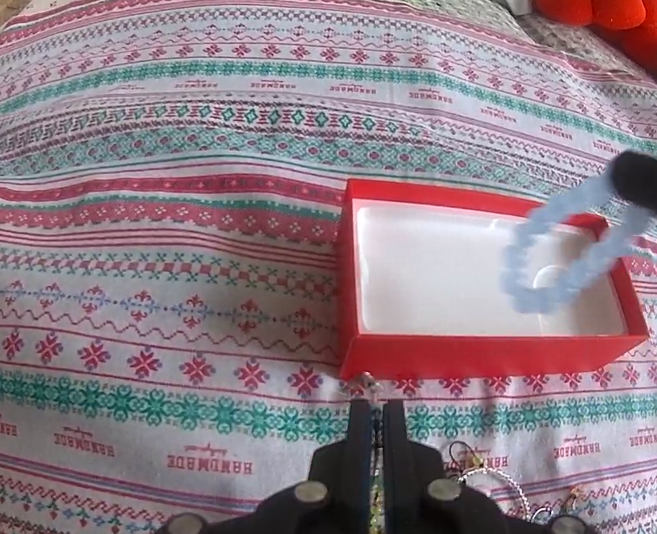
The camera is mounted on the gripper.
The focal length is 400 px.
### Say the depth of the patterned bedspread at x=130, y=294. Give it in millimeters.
about 206 millimeters

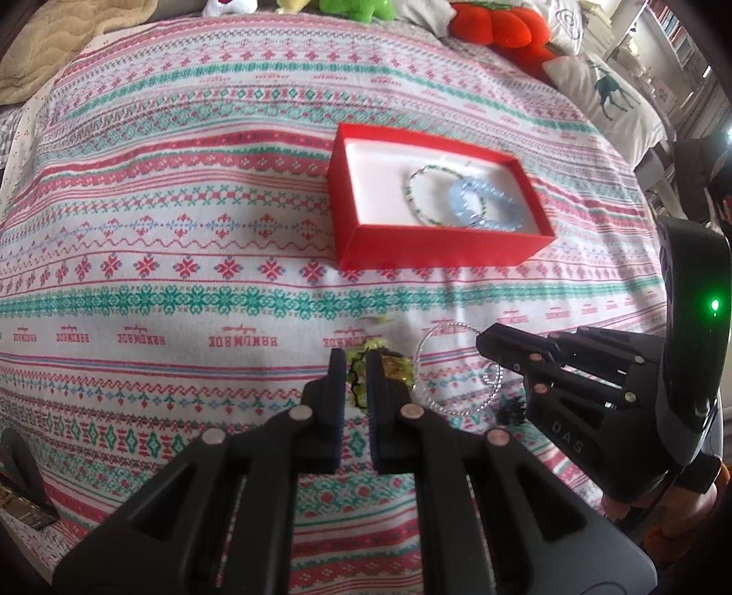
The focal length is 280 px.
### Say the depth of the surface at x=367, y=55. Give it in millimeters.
about 288 millimeters

